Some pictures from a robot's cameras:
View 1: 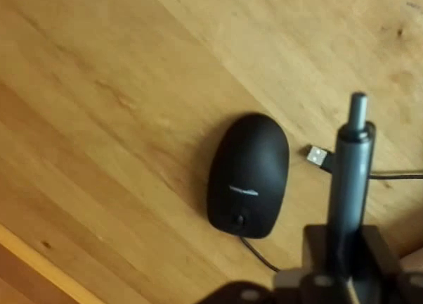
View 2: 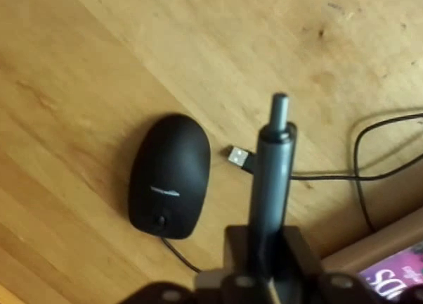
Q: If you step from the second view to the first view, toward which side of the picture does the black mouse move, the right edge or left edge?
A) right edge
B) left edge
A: A
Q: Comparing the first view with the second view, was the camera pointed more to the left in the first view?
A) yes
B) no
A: A
